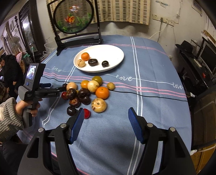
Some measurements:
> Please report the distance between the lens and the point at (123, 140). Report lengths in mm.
190mm
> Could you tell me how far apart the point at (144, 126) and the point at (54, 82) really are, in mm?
407mm
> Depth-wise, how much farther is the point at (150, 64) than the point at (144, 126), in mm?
279mm
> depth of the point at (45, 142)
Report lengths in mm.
50mm
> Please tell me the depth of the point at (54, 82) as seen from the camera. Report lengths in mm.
348mm
